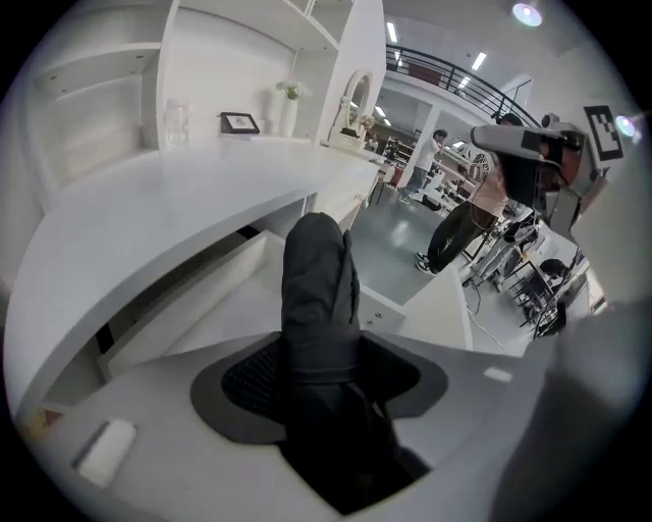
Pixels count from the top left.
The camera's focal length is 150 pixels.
How much further from the camera does the spot at pixel <317, 172> appear to be than the black umbrella at <318, 286>? About 12.5 cm.
Depth to the spot at pixel <274, 193>, please. Somewhere near 14.2 cm.
Give the 3D distance separating the black umbrella at <318, 286> and the spot at pixel <346, 382>. My estimate is 7.1 cm.
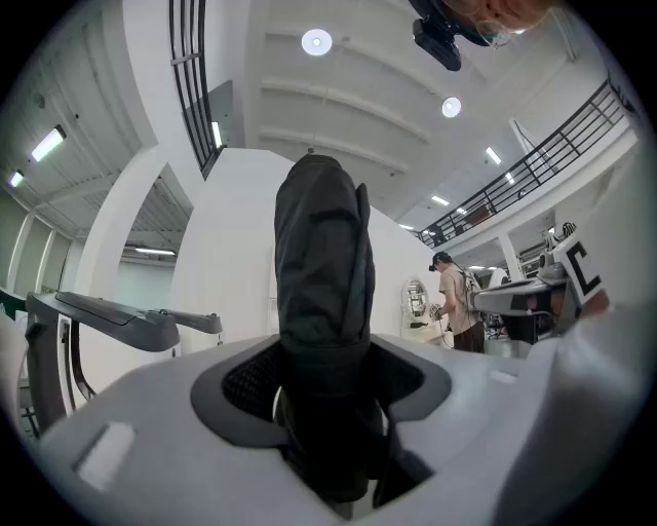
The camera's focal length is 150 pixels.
How much further from the camera does the spot at pixel <427, 156> appear to be than the spot at pixel <237, 192>? About 242.8 cm.
Depth to the umbrella at <321, 308>, please. Somewhere near 8.4 cm.
Give the 3D distance separating the umbrella at <321, 308> and the spot at pixel <397, 186>. My estimate is 687.3 cm.
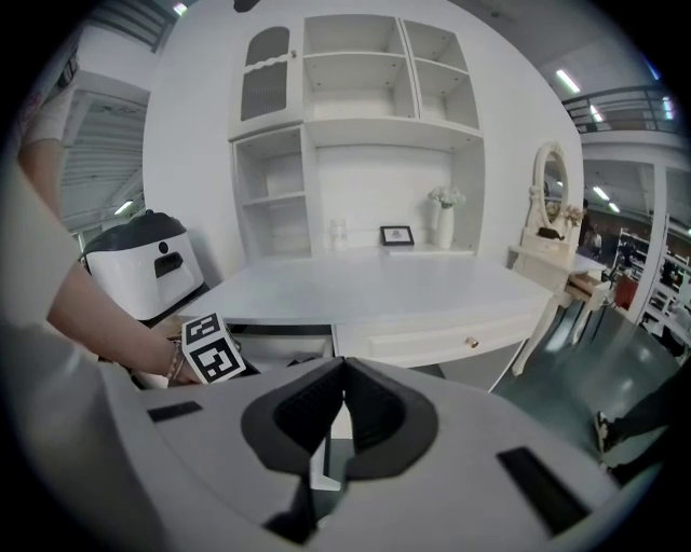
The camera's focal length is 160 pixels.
How much further from the camera does the spot at pixel <438, 248> appear to be than the knob at <471, 343>? About 37.9 cm.
Depth to the spot at pixel <205, 311>, please. Somewhere near 29.4 cm.
Give the 3D distance separating the spot at pixel <205, 311> and the knob at <471, 343>. My estimate is 59.9 cm.
